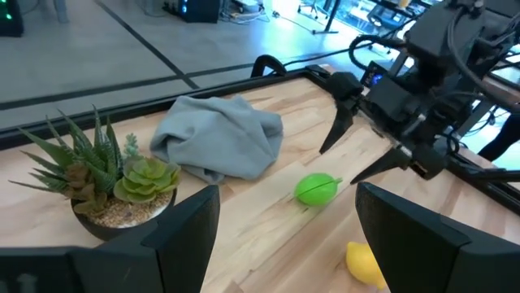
The breadth of the green fruit at (x=317, y=187) is about 5.8 centimeters.
The true width of the grey cloth is 19.9 centimeters.
From the viewpoint of this photo, the potted plant is 26.6 centimeters away.
Looking at the yellow fruit at (x=361, y=264) and the green fruit at (x=317, y=187), the camera sits closer to the yellow fruit.
In camera coordinates, the grey cloth has a depth of 39.9 centimeters.
The segment joining the grey cloth at (x=219, y=137) and the potted plant at (x=118, y=185) has a length of 16.6 centimeters.
